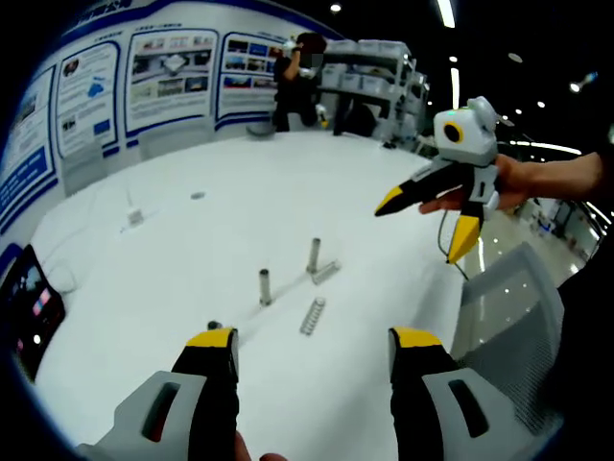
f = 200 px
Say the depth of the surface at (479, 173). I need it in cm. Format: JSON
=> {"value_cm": 16.0}
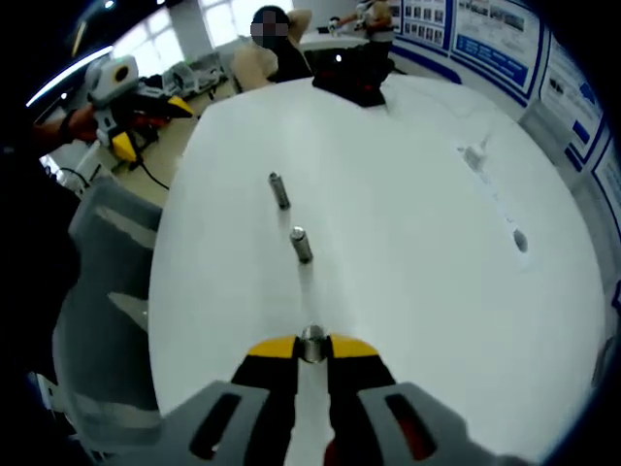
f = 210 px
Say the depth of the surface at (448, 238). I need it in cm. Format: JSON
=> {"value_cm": 22.3}
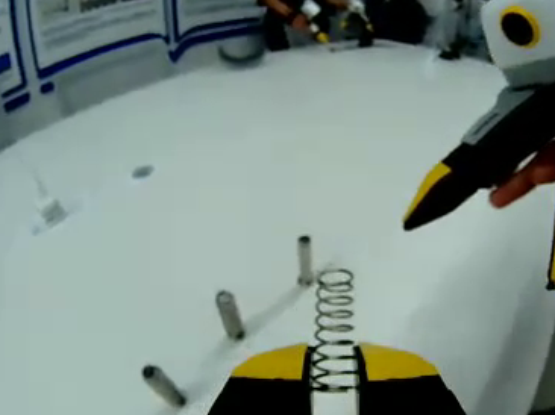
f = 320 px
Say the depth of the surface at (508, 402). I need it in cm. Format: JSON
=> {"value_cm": 17.7}
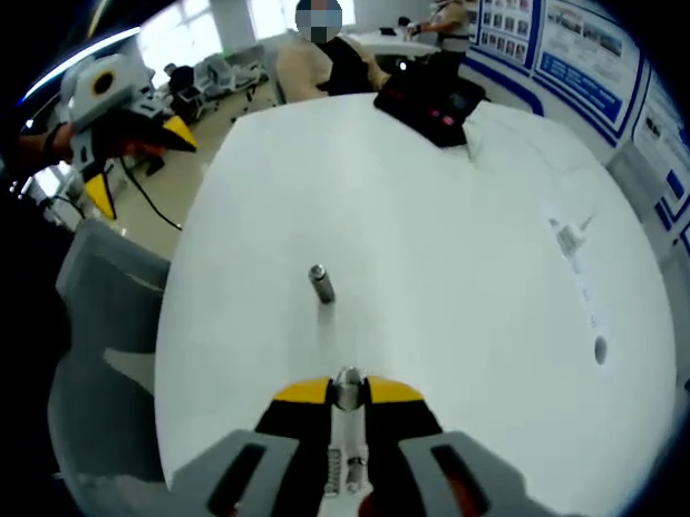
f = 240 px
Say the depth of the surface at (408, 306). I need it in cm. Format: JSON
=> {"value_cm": 22.1}
